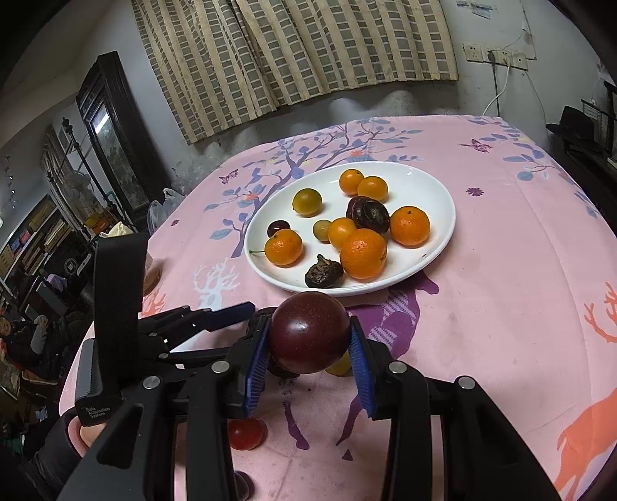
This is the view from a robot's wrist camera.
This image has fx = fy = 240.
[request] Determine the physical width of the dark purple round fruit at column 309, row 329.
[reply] Around 1.5in, I'd say.
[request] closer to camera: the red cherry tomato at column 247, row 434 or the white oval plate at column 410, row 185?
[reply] The red cherry tomato is closer to the camera.
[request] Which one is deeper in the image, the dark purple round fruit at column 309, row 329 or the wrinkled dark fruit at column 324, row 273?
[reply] Farther: the wrinkled dark fruit
